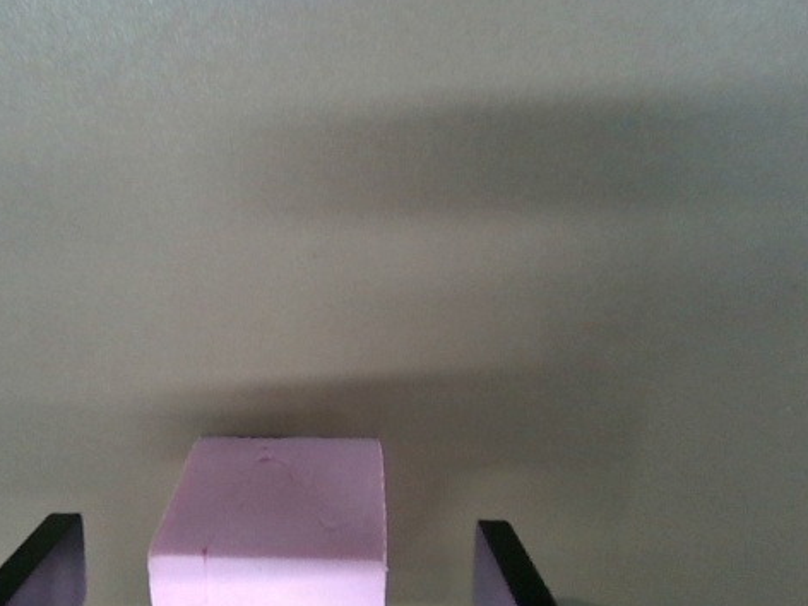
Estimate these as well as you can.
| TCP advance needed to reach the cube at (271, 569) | 0.010 m |
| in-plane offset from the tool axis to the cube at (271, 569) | Left by 0.003 m, down by 0.009 m |
